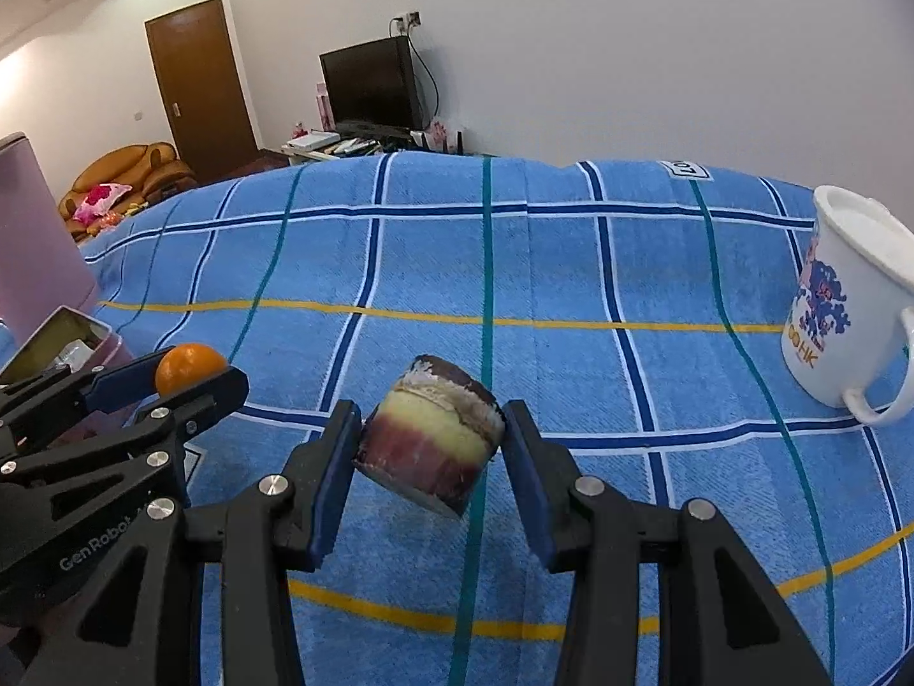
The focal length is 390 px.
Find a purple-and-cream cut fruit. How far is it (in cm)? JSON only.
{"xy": [431, 435], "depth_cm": 9.5}
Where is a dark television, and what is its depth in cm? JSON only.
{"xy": [371, 84], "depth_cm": 162.4}
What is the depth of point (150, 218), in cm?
33.8
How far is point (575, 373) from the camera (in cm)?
18.2
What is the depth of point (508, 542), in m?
0.124
